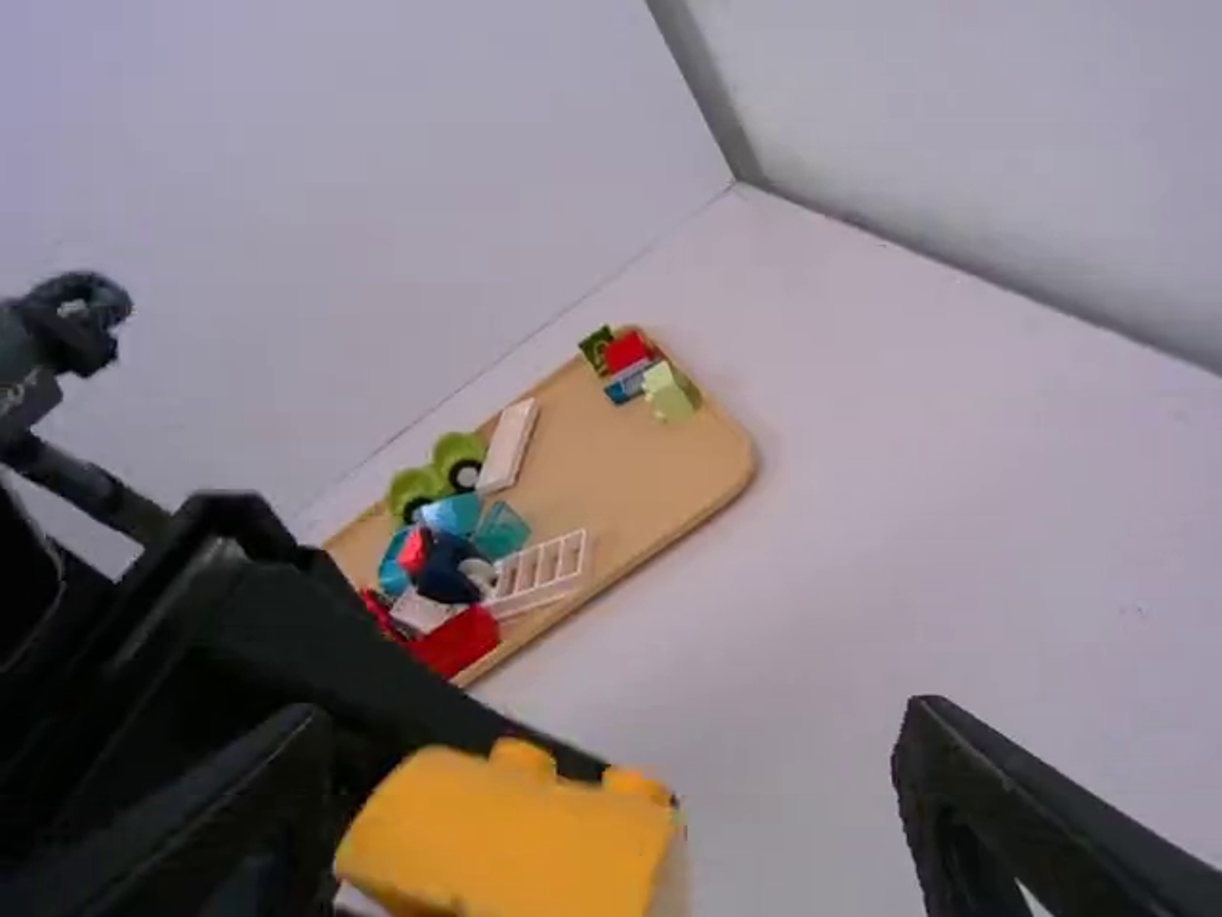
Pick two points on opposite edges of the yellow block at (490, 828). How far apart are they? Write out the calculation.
Real size: about 3.5 cm
Edges: (350, 828), (678, 828)
Apparent size = 678 - 350 = 328 px
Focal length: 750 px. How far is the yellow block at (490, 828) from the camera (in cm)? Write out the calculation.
Distance from the camera = focal length * real size / apparent size = 750 * 3.5 / 328 = 8.0 cm
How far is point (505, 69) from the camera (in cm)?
65.3
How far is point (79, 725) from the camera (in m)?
0.108
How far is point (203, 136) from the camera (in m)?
0.611
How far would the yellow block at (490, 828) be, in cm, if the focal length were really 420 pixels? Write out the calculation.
Distance from the camera = focal length * real size / apparent size = 420 * 3.5 / 328 = 4.5 cm
